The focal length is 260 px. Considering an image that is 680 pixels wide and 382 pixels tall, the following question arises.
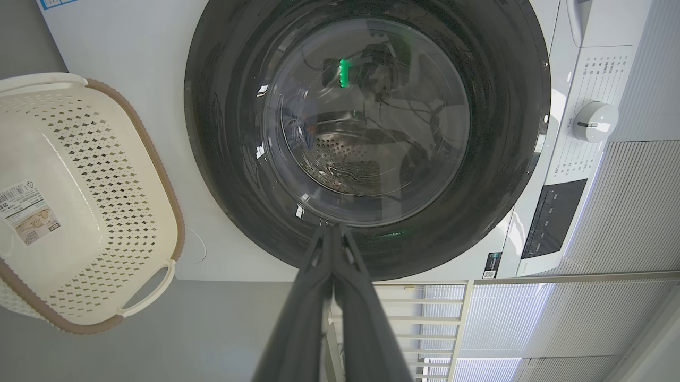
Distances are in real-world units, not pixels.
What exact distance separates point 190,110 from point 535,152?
429mm

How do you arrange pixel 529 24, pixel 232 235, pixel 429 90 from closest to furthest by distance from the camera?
pixel 529 24 → pixel 429 90 → pixel 232 235

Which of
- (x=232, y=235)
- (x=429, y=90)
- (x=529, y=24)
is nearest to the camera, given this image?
(x=529, y=24)

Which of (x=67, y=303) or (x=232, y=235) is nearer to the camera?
(x=67, y=303)

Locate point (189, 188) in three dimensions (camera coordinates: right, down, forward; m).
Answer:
(-0.250, 0.006, 0.435)

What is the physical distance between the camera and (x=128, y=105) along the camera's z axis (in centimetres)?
35.0

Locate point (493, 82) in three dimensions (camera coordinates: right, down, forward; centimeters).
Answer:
(17.9, -11.7, 29.2)

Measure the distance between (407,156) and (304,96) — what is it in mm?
173

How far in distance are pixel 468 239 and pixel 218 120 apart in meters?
0.382

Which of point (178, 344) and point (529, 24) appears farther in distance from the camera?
point (178, 344)

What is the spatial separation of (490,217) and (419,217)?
0.308 feet

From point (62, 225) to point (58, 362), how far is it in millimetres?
194

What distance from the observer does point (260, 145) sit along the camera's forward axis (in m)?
0.372

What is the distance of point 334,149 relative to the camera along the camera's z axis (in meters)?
0.395

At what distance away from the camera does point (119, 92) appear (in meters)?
0.369

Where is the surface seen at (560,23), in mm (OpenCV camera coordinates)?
(249, -181, 275)

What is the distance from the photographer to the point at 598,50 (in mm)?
284

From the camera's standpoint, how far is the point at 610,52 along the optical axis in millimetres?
283

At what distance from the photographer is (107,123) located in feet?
1.175

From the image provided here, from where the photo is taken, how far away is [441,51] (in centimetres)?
30.3

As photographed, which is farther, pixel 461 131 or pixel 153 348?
pixel 153 348

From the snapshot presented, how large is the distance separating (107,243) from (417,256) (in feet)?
1.665

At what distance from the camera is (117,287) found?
355 millimetres
